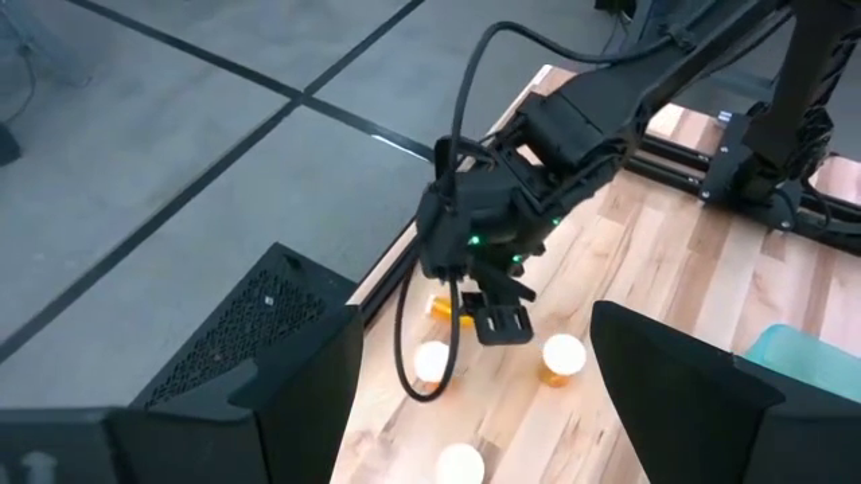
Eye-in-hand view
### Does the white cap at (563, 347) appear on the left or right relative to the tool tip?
right

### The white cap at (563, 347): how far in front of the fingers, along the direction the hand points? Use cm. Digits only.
31.3

